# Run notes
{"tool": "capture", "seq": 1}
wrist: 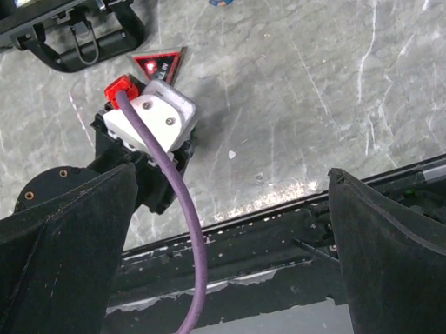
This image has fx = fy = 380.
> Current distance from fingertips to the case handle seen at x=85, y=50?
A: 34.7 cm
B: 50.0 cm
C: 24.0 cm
A
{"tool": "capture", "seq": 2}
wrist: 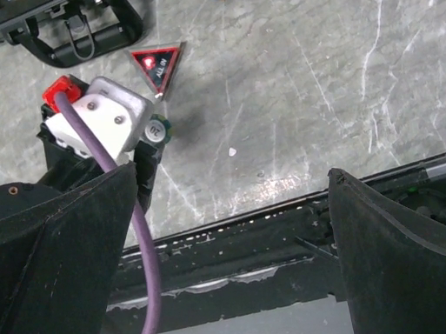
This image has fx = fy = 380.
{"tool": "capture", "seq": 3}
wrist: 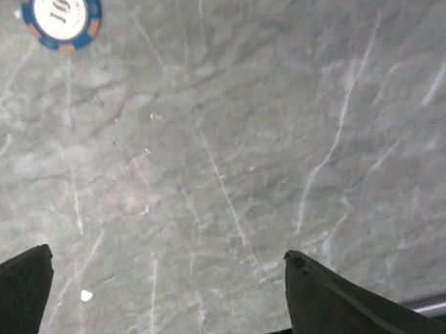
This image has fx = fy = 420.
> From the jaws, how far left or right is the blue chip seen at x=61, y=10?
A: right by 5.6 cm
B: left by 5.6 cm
B
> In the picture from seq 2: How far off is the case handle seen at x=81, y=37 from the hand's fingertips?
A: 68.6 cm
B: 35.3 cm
B
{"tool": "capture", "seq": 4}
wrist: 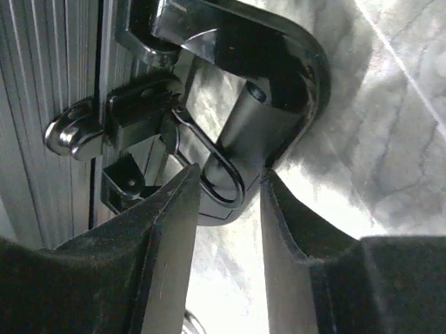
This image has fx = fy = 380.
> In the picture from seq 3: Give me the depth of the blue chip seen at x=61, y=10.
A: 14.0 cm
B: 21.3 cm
B
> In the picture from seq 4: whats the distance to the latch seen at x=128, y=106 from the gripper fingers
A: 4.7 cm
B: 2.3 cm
A
